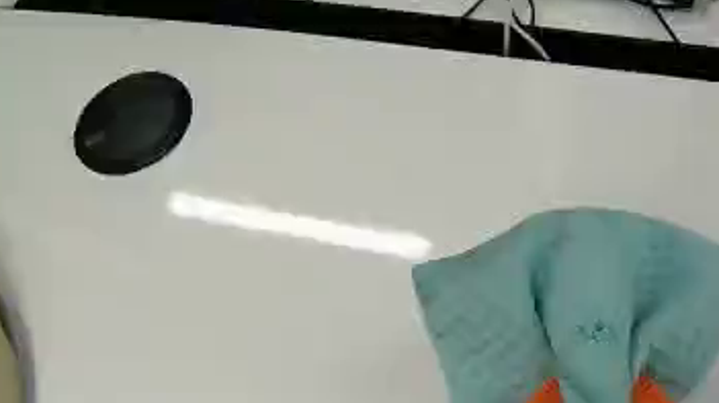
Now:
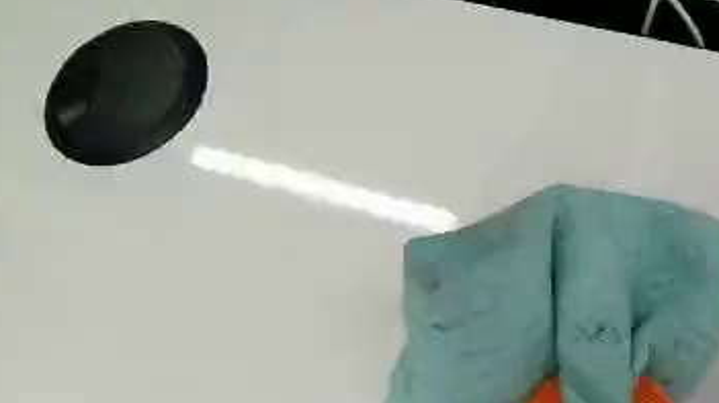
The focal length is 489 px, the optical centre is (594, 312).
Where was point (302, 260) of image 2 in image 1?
[266, 224]
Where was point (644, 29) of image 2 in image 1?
[505, 52]
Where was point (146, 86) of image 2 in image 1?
[148, 117]
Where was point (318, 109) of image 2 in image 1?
[272, 123]
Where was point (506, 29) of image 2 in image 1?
[403, 58]
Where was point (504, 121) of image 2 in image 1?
[403, 121]
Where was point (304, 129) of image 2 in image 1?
[263, 137]
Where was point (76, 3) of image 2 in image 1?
[90, 62]
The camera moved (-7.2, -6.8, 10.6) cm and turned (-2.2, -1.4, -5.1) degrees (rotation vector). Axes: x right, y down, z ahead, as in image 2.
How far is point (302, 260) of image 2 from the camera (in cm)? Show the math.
Same point in image 1: (266, 224)
Lens distortion: small
With the camera's turn undone = (266, 224) rotated by (2.2, 1.4, 5.1) degrees = (290, 178)
Parallax in y = 178 - 260 = -82 px
Pixels from centre = 178 - 312 = -134 px
Depth = (focal length * move down - pixels from centre * move ahead) / parallax = (489 * (-6.8) - (-134) * 10.6) / (-82) = (-3325.2 - (-1420.4)) / (-82) = -1904.8 / (-82) = 23.2 cm
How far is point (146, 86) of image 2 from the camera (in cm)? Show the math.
Same point in image 1: (148, 117)
Lens distortion: too large to triangulate
Depth ~ 25.2 cm
